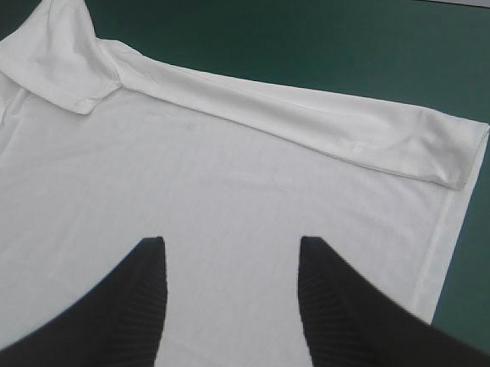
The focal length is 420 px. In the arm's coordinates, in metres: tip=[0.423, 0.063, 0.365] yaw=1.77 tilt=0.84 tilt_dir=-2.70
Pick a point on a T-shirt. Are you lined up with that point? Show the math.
T-shirt: at (94, 146)
Where the gripper would land if lowered vertically: (307, 330)
Gap right in the picture ~ -0.244 m
Gap up in the picture ~ 0.208 m
Picture right, in the arm's axes = (cos(yaw), sin(yaw)) = (cos(1.77), sin(1.77)) = (-0.198, 0.980)
Picture up, in the arm's axes = (-sin(yaw), cos(yaw)) = (-0.980, -0.198)
Move = gap right * picture right + gap up * picture up = -0.244 * (-0.198, 0.980) + 0.208 * (-0.980, -0.198) = (-0.156, -0.280) m
New position = tip + move = (0.423, 0.063) + (-0.156, -0.280) = (0.267, -0.217) m
Distance to move = sqrt((-0.156)**2 + (-0.280)**2) = 0.321 m
Lined up (within 0.02 m)? 0.321 >= 0.02, so no
